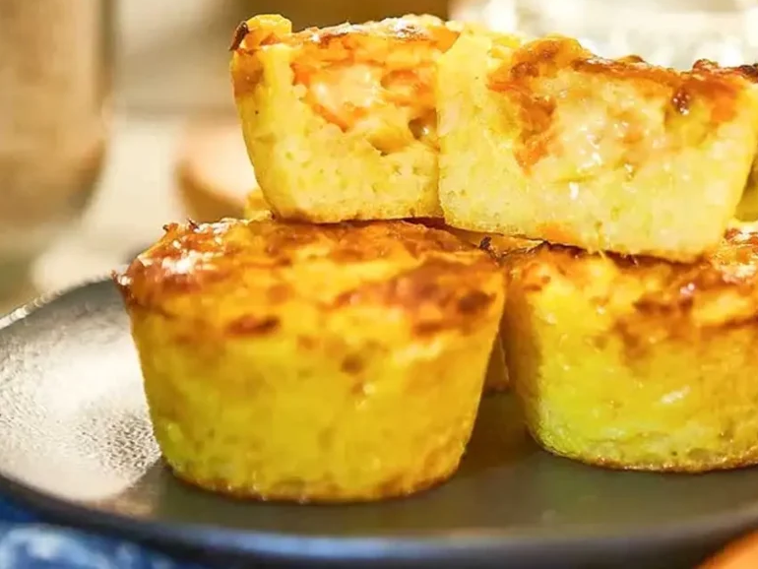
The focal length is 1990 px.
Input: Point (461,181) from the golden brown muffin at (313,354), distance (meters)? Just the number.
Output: 0.054
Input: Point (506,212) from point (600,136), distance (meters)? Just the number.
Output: 0.024
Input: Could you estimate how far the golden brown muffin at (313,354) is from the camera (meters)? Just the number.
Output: 0.356
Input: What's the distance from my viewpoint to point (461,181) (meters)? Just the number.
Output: 0.391
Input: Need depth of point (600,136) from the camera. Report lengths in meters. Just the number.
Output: 0.381
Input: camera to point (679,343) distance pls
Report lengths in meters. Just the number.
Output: 0.375
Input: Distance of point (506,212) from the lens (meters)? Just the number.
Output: 0.390
